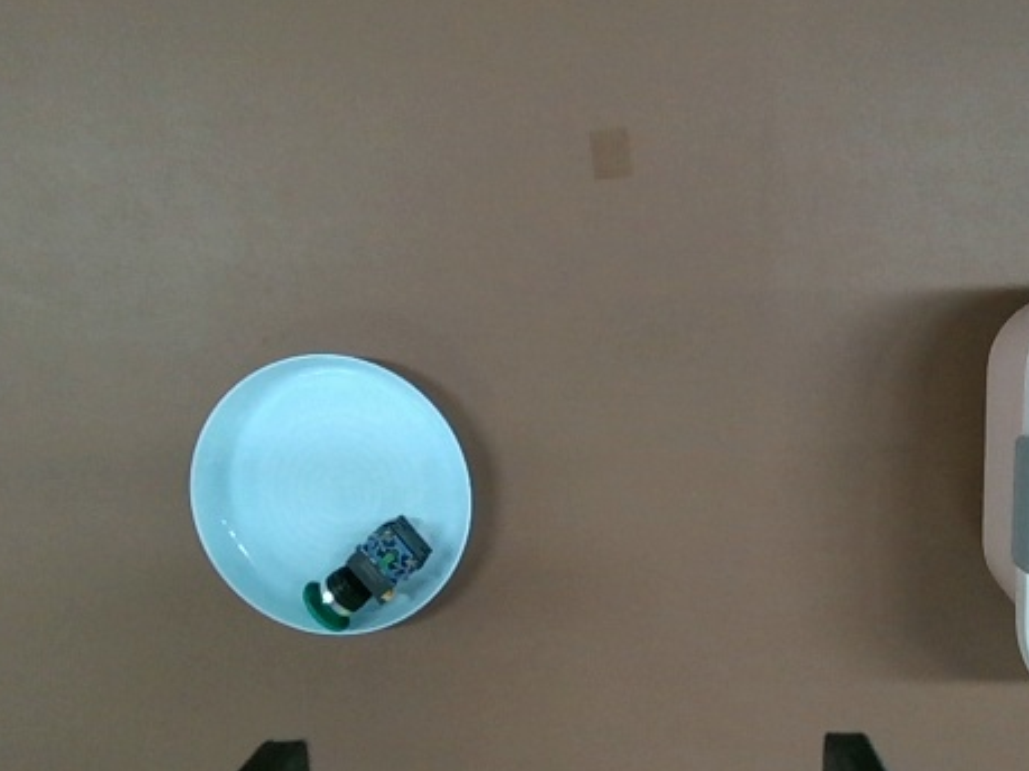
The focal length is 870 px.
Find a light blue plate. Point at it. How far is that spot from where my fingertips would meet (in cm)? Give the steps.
Where the fingertips would meet: pixel (573, 754), depth ≈ 16.4 cm
Light blue plate: pixel (323, 449), depth ≈ 56.9 cm
Forward = object depth - fingertip depth = 56.9 - 16.4 = 40.5 cm
Right of the fingertips ≈ -18.9 cm
Down from the fingertips ≈ -4.7 cm
Distance = sqrt(forward^2 + right^2 + down^2) = sqrt(40.5^2 + (-18.9)^2 + (-4.7)^2) = 44.9 cm
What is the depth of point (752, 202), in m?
0.54
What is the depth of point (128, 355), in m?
0.57
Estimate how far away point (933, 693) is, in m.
0.57
